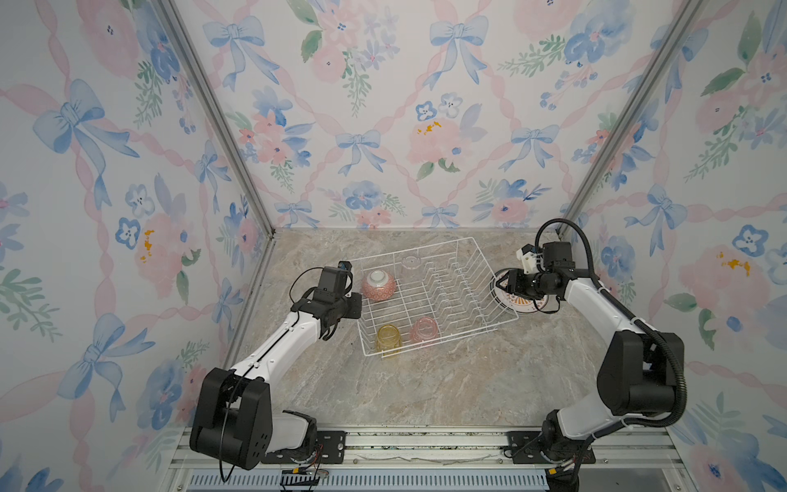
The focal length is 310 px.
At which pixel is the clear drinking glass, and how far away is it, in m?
(415, 267), 0.974 m
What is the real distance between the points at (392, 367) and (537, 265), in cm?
49.6
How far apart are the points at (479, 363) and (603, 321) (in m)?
0.424
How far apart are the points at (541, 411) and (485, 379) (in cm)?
15.9
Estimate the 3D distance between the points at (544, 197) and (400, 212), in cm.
54.8
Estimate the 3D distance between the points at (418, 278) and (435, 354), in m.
0.278
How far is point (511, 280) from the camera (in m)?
0.826
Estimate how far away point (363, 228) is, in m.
1.256
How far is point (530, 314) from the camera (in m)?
0.964
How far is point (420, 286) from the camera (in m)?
1.041
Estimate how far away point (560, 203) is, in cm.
117.1
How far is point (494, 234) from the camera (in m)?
1.224
